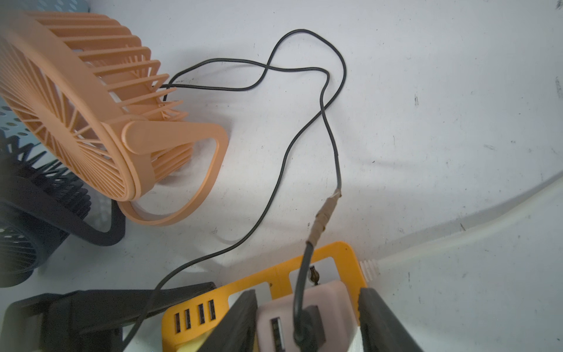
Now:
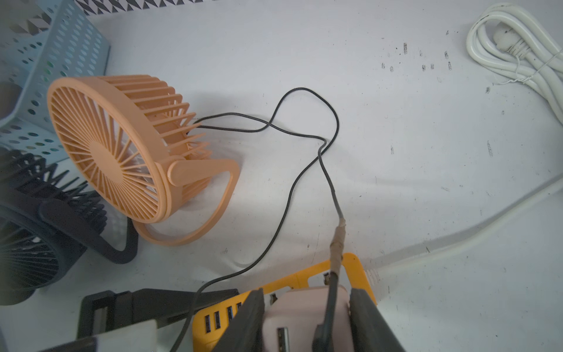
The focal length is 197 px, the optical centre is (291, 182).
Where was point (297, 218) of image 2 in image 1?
[295, 190]
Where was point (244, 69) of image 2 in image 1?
[232, 15]
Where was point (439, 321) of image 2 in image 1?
[476, 316]
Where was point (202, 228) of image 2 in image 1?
[188, 205]
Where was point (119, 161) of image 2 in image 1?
[66, 125]
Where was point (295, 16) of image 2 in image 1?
out of view
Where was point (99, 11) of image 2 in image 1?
out of view
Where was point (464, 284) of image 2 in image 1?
[513, 271]
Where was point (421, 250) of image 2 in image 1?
[454, 227]
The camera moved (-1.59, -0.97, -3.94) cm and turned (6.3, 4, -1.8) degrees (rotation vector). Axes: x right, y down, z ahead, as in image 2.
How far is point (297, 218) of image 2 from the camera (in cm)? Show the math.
Match in image 1: (295, 190)
Lens distortion: small
With the camera's turn undone = (295, 190) rotated by (-6.3, -4, 1.8) degrees = (281, 212)
Disparity in x = 281 − 297 = -16 px
Pixels from centre = 281 − 291 = -10 px
Depth = (focal length × move right − pixels from centre × move ahead) / disparity = (197 × (-1.59) − (-10) × (-3.94)) / (-16) = (-313.23 − 39.4) / (-16) = -352.63 / (-16) = 22.0 cm
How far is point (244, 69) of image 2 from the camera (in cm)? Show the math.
Match in image 1: (232, 15)
Lens distortion: small, but non-square pixels can throw off triangulation
Depth by eye ≈ 31.7 cm
